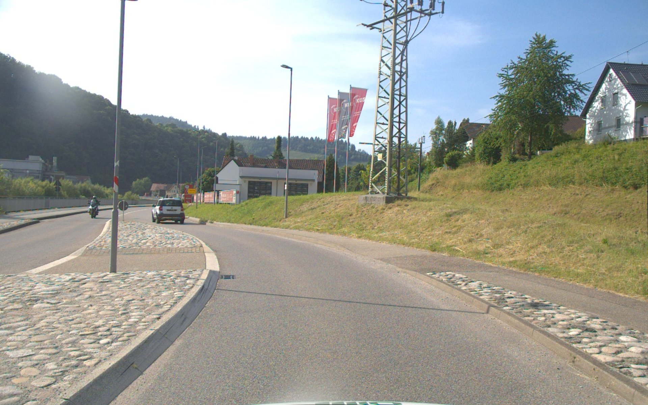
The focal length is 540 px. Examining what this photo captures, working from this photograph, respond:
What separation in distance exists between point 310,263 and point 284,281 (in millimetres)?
3042

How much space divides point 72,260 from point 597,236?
12297 mm

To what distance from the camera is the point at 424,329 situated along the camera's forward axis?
621 cm

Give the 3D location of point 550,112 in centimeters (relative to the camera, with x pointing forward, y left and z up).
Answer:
(5972, -2421, 906)

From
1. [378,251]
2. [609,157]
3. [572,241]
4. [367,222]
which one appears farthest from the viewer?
[609,157]

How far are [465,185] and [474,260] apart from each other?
192ft

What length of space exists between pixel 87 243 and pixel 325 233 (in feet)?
30.0

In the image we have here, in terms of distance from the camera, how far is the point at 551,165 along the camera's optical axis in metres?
50.4

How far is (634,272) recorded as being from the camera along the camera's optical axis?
30.3ft

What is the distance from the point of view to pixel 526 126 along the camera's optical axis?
61.6 meters

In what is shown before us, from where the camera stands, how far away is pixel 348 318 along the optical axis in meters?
6.87

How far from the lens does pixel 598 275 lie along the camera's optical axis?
9751mm

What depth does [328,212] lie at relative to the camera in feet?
89.0

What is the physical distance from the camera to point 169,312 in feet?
21.1

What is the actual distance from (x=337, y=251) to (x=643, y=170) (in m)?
26.4

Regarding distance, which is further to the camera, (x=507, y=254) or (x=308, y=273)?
(x=507, y=254)

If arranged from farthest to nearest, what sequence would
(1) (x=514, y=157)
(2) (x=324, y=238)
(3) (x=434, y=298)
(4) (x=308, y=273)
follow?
(1) (x=514, y=157) > (2) (x=324, y=238) > (4) (x=308, y=273) > (3) (x=434, y=298)

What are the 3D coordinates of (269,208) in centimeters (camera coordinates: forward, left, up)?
(3355, 368, -55)

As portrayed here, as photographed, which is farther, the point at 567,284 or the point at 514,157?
the point at 514,157

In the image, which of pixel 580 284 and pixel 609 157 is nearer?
pixel 580 284

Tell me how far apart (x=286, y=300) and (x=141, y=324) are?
2633 mm

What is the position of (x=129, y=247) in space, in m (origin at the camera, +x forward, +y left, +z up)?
(15.50, 5.67, -1.32)

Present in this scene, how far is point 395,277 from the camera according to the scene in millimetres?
10661
